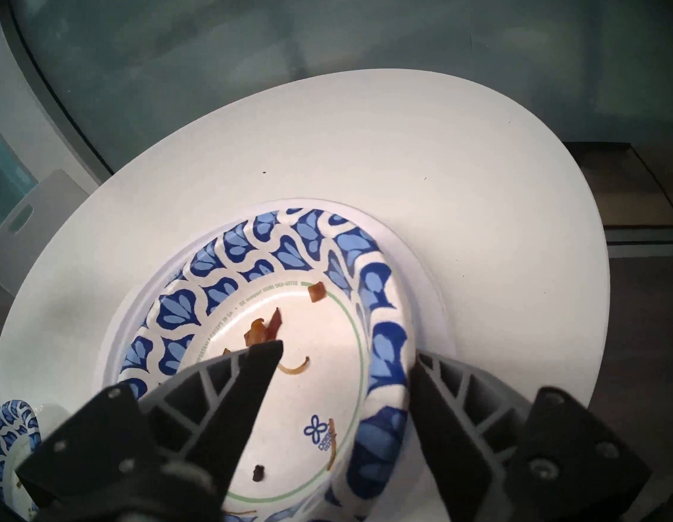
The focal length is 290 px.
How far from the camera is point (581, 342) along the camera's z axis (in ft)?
0.502

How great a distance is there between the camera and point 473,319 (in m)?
0.184

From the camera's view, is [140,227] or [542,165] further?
[140,227]

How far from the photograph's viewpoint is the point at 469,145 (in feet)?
1.009

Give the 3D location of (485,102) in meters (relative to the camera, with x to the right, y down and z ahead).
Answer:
(0.200, -0.214, 0.362)

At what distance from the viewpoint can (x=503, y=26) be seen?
53.5 cm

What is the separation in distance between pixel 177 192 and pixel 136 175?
0.230 meters

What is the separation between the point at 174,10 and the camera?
2.021ft

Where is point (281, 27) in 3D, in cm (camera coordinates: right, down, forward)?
(-13.2, -57.2, 63.9)

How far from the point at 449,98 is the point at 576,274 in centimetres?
32.3

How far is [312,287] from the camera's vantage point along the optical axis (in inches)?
7.57

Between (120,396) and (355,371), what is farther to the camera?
(355,371)

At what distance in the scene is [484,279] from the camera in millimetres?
200

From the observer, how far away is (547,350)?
0.516ft

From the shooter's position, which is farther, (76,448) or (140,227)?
(140,227)

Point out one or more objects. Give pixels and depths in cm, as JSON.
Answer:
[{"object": "stacked patterned bowl", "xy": [385, 350], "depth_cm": 10.4}]

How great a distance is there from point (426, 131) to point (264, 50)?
0.597 metres

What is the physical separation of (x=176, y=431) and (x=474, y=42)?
828 millimetres
